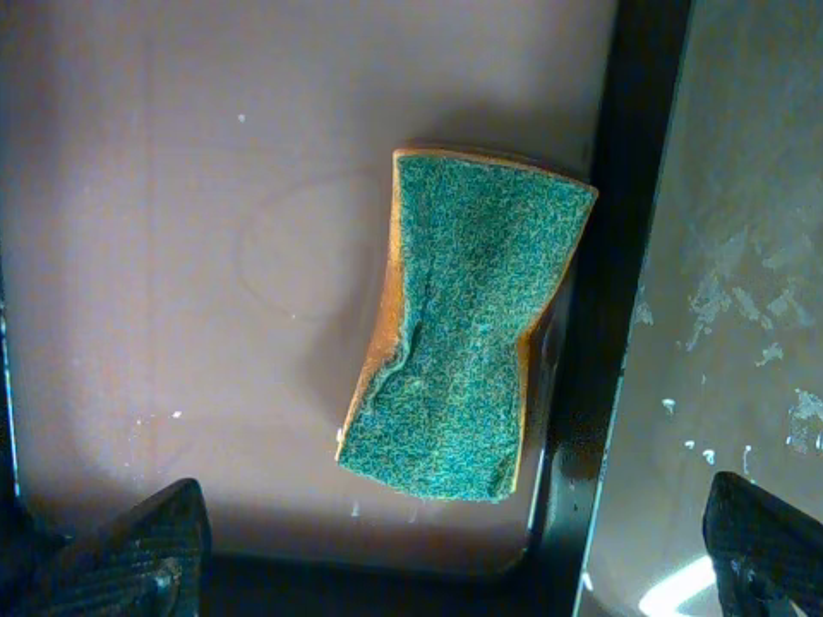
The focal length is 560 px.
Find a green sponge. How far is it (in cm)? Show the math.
Position in the image: (462, 326)
Opposite edges: (432, 500), (498, 158)
Apparent size = √((498 − 432)² + (500 − 158)²) = 348 px
Real size ≈ 9.5 cm
Depth = focal length × real size ÷ apparent size = 560 × 9.5 ÷ 348 = 15.3 cm
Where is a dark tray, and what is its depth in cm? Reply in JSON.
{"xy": [618, 257], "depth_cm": 15.4}
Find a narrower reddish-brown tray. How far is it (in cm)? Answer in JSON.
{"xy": [168, 257], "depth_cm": 16.9}
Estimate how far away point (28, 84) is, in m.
0.16
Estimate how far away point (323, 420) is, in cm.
18.1
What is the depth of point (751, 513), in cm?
8.1
